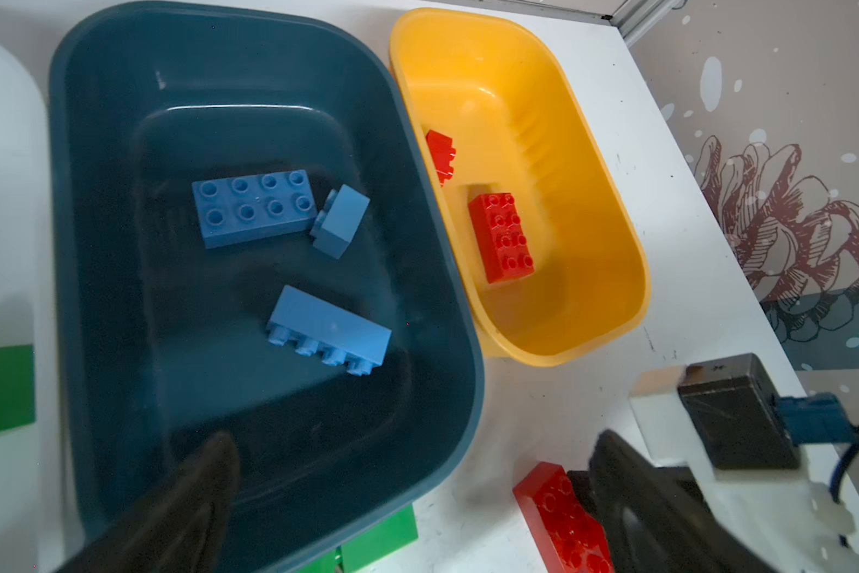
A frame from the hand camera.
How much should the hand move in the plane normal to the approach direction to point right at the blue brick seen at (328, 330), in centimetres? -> Left by 4.2 centimetres, down by 4.2 centimetres.
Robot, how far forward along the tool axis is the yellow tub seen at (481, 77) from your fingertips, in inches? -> 12.1 inches.
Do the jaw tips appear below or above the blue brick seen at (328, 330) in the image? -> Below.
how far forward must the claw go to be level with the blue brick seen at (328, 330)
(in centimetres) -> 9.4 centimetres.
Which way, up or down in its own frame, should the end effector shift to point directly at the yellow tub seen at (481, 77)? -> Up.
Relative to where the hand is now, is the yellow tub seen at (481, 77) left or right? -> Right.
